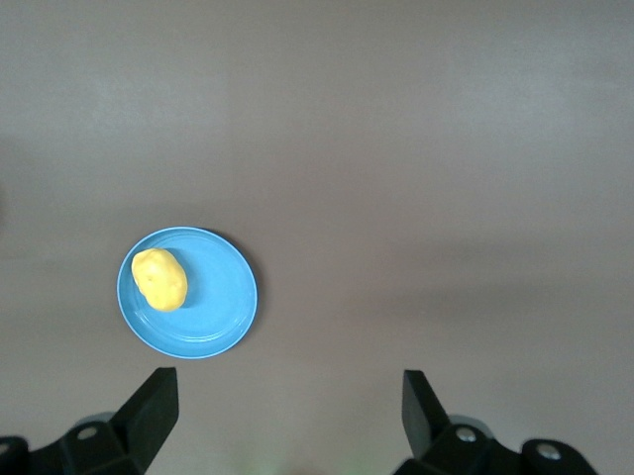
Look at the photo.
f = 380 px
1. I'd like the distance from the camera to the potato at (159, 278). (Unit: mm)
The camera is 506 mm from the potato at (159, 278).
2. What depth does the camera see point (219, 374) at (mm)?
About 590 mm.
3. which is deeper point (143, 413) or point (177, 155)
Farther: point (177, 155)
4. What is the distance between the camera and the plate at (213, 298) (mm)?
Its depth is about 564 mm.
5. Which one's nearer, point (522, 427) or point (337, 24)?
The closer one is point (337, 24).
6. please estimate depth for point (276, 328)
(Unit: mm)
575 mm from the camera.
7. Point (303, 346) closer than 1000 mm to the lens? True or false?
True
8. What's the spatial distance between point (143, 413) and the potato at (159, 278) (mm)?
I'd say 416 mm.
